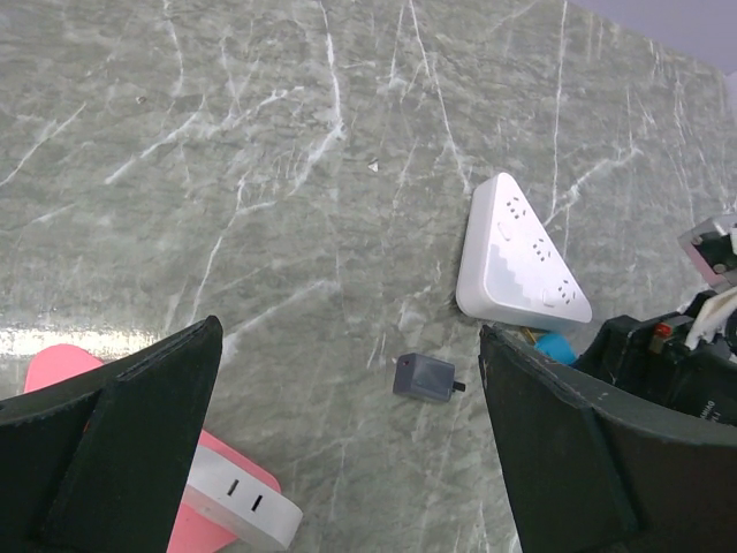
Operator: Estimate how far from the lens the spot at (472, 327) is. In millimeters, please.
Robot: ~375 millimetres
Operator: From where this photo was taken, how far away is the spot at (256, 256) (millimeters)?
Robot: ~315 millimetres
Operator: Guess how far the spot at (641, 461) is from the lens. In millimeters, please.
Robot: ~60 millimetres
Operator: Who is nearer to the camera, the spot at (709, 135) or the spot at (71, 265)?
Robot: the spot at (71, 265)
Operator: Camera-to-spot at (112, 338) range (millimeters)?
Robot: ~267 millimetres
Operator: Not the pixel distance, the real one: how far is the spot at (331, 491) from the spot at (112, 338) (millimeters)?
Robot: ~168 millimetres
